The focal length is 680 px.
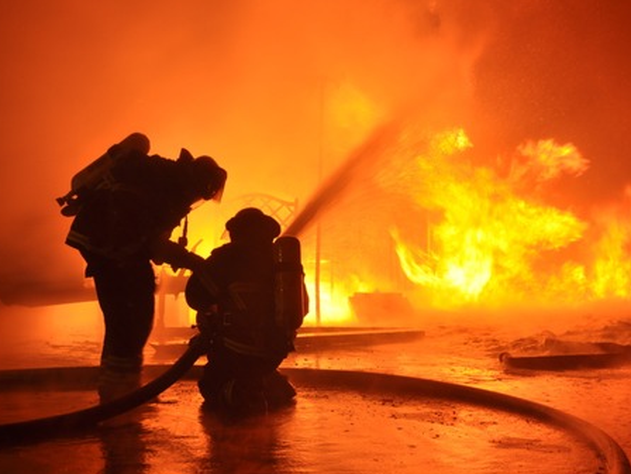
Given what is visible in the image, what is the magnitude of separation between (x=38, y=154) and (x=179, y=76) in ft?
14.0

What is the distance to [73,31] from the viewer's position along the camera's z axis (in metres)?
13.6

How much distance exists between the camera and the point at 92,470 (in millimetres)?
3350

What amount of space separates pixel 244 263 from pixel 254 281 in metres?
0.15

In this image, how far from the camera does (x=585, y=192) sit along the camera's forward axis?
23.9 m

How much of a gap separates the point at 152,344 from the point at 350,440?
639 centimetres

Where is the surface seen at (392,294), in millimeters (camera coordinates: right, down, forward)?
(2217, 1653, 19897)

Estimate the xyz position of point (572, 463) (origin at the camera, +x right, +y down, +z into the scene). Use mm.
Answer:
(1337, 1178, 3659)

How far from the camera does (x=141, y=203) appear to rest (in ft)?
15.5

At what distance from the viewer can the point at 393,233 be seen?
26177mm

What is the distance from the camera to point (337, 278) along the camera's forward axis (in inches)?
960

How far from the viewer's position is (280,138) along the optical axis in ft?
68.8

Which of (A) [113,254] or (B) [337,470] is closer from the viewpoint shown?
(B) [337,470]

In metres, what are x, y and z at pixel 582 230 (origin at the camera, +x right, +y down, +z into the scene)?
(8.64, -0.22, 22.57)

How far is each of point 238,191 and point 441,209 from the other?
7302 millimetres

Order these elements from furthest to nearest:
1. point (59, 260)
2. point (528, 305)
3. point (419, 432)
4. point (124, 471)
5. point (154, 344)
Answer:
point (528, 305)
point (59, 260)
point (154, 344)
point (419, 432)
point (124, 471)

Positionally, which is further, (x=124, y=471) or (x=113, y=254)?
(x=113, y=254)

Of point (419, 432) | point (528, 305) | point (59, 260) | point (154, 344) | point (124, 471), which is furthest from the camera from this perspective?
point (528, 305)

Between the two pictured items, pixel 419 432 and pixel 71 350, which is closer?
pixel 419 432

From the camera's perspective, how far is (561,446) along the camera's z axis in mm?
4043

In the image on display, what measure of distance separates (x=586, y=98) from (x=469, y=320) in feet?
29.2

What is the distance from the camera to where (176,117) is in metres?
16.6

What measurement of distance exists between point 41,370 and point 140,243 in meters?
2.21
